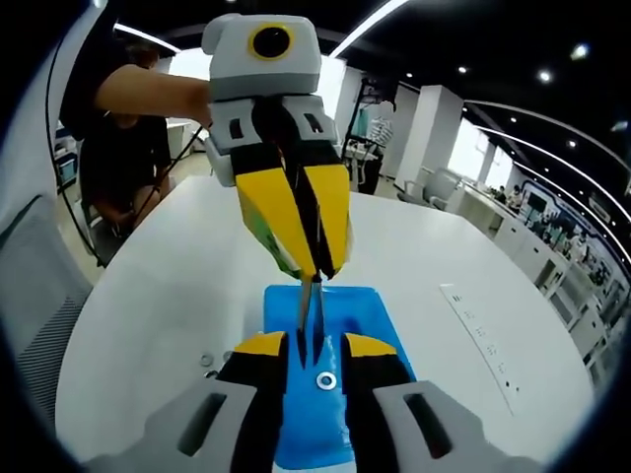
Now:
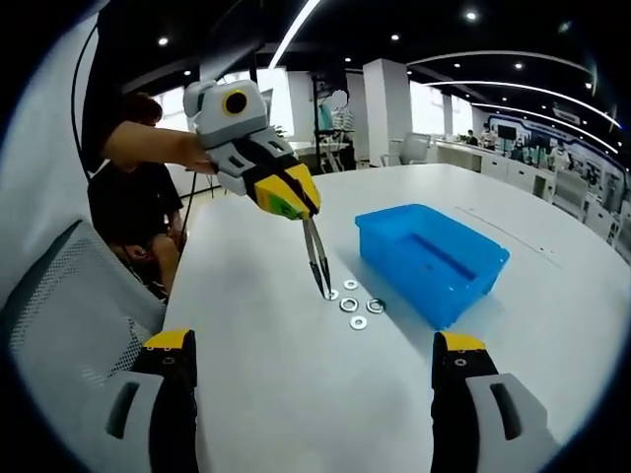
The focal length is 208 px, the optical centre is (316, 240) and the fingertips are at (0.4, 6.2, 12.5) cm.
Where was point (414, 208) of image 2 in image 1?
[367, 293]
